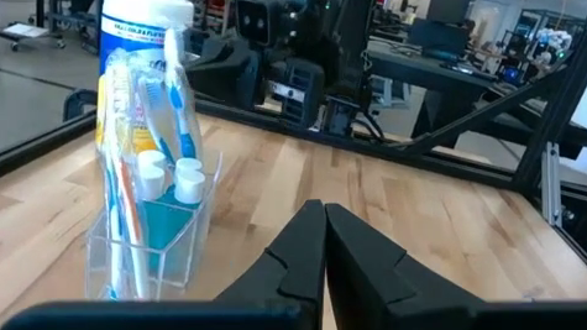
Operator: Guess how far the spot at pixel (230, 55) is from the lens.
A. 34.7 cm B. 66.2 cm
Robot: A. 34.7 cm
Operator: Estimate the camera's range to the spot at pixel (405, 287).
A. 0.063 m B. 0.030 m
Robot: A. 0.063 m
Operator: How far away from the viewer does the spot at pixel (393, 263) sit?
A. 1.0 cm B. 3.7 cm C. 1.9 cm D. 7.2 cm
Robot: D. 7.2 cm
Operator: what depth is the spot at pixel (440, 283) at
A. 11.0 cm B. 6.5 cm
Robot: B. 6.5 cm
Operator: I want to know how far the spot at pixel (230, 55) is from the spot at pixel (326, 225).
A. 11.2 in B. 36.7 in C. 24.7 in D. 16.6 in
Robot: A. 11.2 in
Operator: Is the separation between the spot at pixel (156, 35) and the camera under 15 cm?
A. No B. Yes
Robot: A. No
